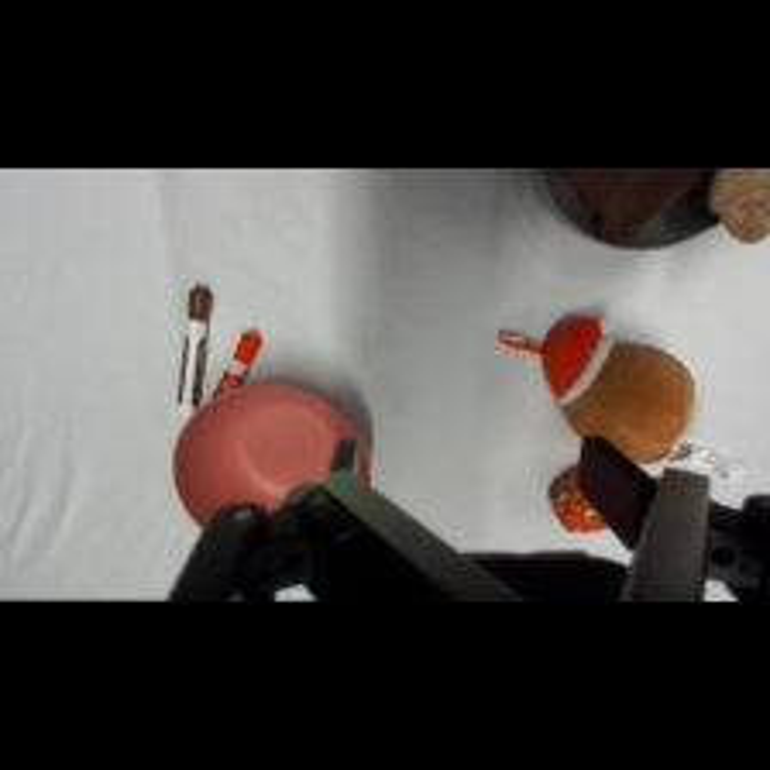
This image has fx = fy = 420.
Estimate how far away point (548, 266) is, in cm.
36.8
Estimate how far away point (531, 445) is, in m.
0.424
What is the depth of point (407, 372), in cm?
39.9
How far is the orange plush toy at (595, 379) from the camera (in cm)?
35.2
